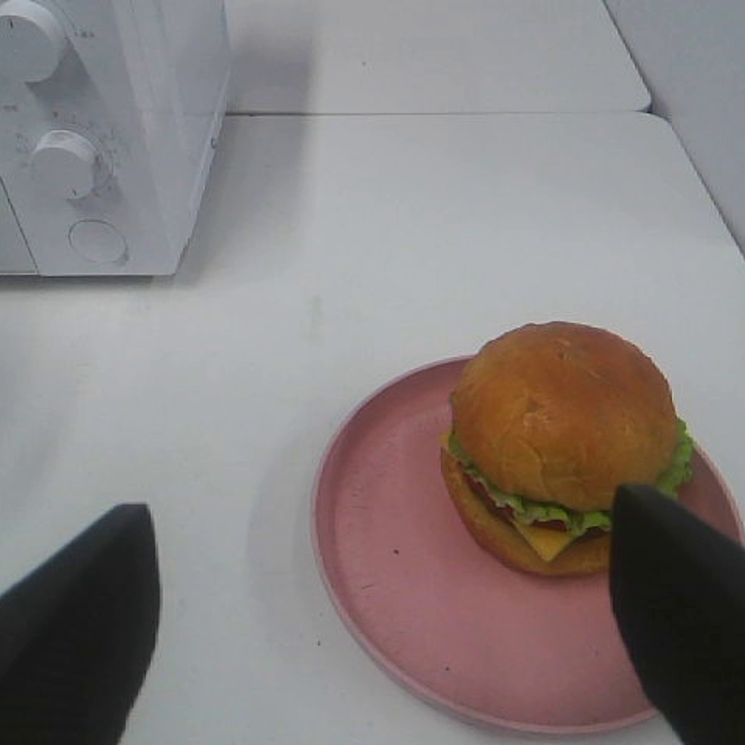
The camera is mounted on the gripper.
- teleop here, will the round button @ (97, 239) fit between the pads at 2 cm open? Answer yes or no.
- no
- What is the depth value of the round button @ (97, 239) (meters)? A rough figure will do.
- about 0.50 m
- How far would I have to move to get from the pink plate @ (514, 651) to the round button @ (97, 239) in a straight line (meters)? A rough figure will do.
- about 0.35 m
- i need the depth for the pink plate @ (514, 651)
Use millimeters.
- about 358 mm
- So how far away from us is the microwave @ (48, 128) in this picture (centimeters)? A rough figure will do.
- about 44 cm
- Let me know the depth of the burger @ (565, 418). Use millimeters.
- about 333 mm
